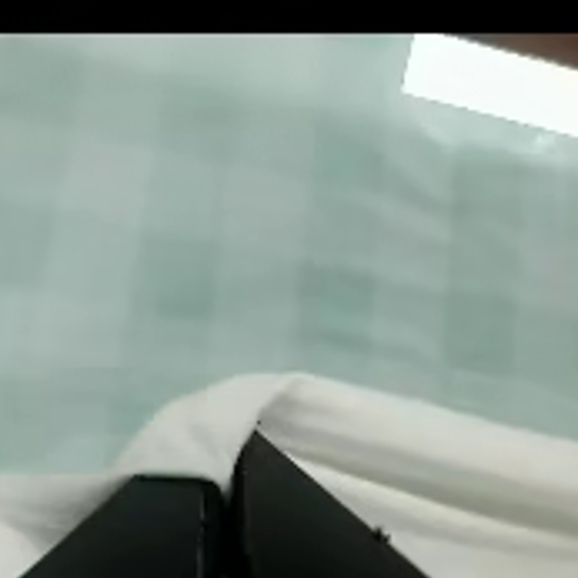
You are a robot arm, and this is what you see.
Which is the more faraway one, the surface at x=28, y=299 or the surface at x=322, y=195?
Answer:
surface at x=322, y=195
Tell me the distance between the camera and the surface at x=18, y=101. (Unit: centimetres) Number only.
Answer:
35.8
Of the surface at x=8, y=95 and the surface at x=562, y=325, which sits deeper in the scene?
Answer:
surface at x=562, y=325
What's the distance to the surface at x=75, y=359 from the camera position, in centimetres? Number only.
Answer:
33.9
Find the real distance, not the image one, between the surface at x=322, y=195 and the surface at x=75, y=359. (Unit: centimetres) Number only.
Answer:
14.1
